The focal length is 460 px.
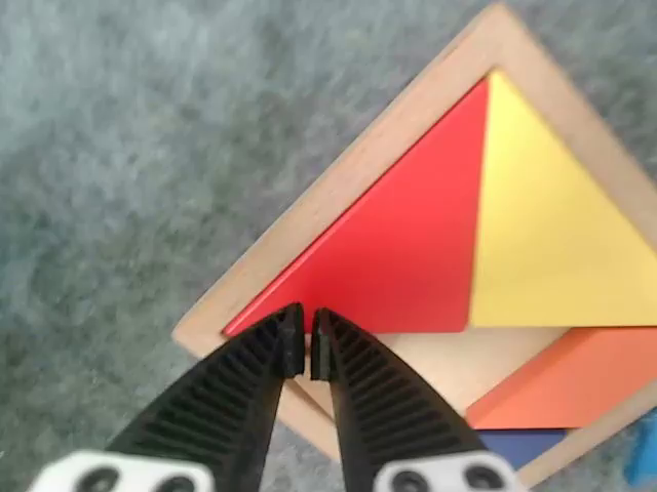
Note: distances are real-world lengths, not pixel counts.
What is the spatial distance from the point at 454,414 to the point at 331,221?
0.06 meters

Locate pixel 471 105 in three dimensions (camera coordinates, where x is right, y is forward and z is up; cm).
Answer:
(3.6, 11.2, 3.3)

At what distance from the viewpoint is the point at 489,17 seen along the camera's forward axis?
0.348 feet

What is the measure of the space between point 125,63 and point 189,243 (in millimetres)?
50

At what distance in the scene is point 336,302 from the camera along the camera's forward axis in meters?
0.13

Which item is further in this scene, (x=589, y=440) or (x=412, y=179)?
(x=589, y=440)

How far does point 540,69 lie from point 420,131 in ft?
0.10

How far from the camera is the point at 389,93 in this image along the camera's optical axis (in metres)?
0.12

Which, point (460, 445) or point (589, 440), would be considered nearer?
point (460, 445)

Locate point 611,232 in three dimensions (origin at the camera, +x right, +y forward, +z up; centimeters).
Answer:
(7.6, 12.4, 0.2)

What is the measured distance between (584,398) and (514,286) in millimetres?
46

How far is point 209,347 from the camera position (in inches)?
5.53

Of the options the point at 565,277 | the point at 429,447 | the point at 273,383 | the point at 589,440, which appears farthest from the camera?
the point at 589,440

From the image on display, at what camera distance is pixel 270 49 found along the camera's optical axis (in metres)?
0.12

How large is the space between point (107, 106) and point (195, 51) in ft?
0.09

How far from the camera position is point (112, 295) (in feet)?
0.47

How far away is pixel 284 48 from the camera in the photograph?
0.12 m

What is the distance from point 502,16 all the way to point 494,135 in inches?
1.05

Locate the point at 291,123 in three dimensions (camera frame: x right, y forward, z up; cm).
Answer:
(-0.9, 12.3, 3.1)

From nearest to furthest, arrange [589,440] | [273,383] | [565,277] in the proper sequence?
[273,383]
[565,277]
[589,440]

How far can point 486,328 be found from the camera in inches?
5.56

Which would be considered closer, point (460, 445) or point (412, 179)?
point (460, 445)

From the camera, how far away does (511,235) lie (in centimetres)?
12.4
